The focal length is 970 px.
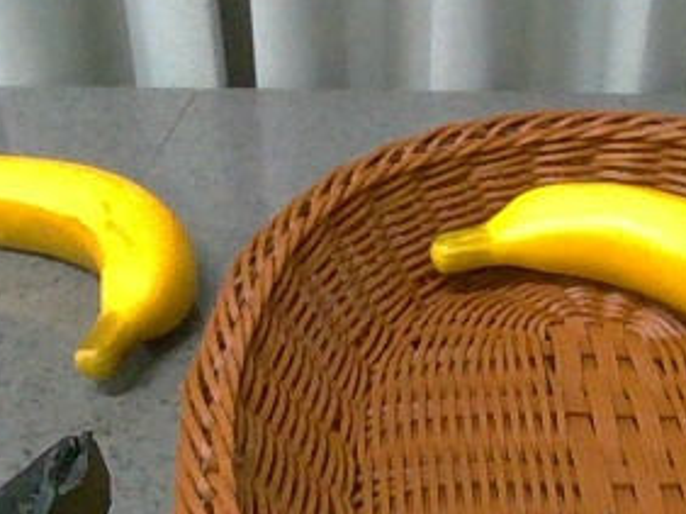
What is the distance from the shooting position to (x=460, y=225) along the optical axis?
0.398 m

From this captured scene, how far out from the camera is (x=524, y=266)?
38.2 cm

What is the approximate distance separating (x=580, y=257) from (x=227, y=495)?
0.639ft

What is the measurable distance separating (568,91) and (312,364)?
0.389 m

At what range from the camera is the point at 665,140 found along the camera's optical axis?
39.3cm

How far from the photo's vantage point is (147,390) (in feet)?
1.188

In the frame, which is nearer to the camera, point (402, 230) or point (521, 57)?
point (402, 230)

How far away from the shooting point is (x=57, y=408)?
14.02 inches

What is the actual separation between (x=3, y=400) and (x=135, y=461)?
0.211 ft

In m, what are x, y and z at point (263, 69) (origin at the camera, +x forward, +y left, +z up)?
(0.634, 0.051, 0.123)

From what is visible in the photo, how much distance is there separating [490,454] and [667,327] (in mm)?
100

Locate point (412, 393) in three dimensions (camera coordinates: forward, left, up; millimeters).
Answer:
(341, -25, -48)

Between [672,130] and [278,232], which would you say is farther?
[672,130]

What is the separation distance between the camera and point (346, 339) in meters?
0.349

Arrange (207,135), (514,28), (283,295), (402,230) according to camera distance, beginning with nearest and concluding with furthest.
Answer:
1. (283,295)
2. (402,230)
3. (207,135)
4. (514,28)

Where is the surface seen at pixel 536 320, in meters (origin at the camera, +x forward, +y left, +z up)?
(0.375, -0.076, -0.025)

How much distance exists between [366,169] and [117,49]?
1.164 ft

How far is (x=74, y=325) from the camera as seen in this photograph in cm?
40.1

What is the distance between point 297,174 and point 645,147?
193mm

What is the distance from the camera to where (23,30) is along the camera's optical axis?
24.77 inches

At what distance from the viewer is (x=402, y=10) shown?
62.9 centimetres

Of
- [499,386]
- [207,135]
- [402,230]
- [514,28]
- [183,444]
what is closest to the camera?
[183,444]

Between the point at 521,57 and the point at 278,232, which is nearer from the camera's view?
the point at 278,232
